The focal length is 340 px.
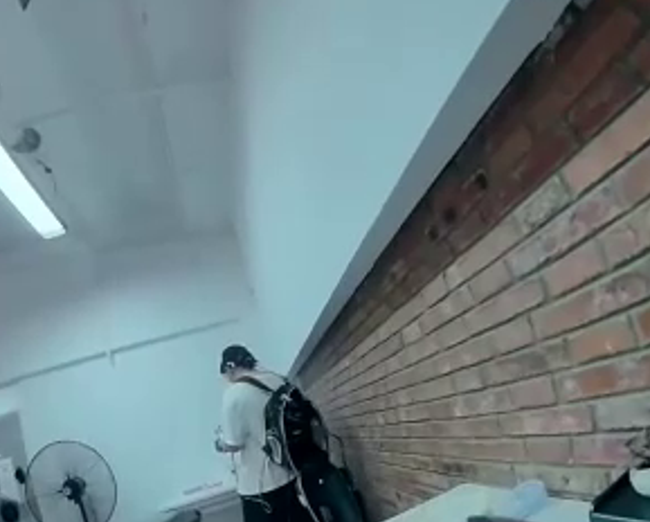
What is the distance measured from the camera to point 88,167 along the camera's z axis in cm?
217.1

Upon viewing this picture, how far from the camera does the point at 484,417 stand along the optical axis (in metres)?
0.670

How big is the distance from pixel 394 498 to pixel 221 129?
246.7 cm

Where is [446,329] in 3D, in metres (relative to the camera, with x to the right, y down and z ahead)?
(0.298, 0.160, 0.788)

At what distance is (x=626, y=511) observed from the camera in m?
0.247

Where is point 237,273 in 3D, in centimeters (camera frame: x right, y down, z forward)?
(-83.5, 10.3, 320.3)

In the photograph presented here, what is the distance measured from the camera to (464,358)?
2.394ft

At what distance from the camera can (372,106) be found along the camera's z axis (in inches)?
26.66

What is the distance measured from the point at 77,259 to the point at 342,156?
125.90 inches

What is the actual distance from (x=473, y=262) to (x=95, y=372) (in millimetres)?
3082

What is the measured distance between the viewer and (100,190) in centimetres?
238.8

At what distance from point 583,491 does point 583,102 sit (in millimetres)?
623

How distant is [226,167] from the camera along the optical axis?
8.806 ft

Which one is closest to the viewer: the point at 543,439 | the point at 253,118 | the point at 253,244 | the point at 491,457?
the point at 543,439

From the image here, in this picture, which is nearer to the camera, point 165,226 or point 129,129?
point 129,129

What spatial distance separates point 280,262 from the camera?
177.3 cm

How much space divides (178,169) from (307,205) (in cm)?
178.9

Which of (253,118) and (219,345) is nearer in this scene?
(253,118)

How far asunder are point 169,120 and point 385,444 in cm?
228.1

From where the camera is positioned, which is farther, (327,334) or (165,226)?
(165,226)

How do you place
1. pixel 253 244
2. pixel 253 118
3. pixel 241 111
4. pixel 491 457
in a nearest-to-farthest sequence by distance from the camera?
pixel 491 457 → pixel 253 118 → pixel 241 111 → pixel 253 244

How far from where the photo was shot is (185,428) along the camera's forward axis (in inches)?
96.96

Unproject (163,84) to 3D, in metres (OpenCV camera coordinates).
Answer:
(-0.939, -1.081, 1.892)
